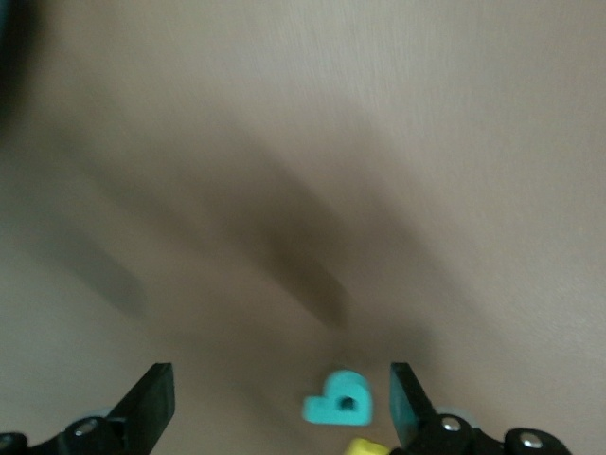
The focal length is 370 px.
Which one is closer up, pixel (x=151, y=362) or pixel (x=543, y=123)? Answer: pixel (x=543, y=123)
distance camera pixel (x=332, y=418) Answer: 7.0 in
Distance from camera to pixel (x=525, y=405) minus distance to pixel (x=399, y=81): what is it? Answer: 1.6 in
Give an estimate of the distance between pixel (x=332, y=418) and pixel (x=399, y=81). Answer: 6.1 in
